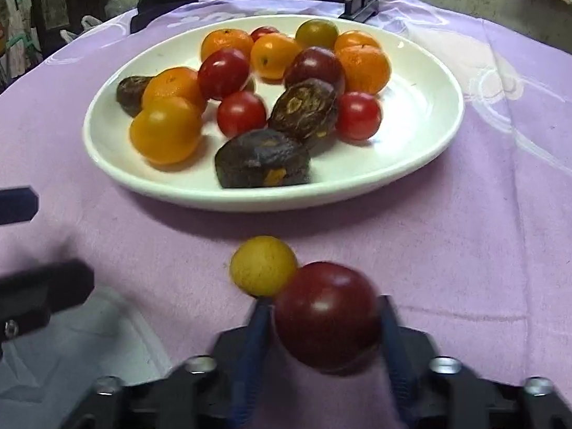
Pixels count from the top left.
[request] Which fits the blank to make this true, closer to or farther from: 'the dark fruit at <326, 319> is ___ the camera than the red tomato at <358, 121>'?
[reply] closer to
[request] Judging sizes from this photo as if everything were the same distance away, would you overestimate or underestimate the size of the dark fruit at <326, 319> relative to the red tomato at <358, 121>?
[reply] overestimate
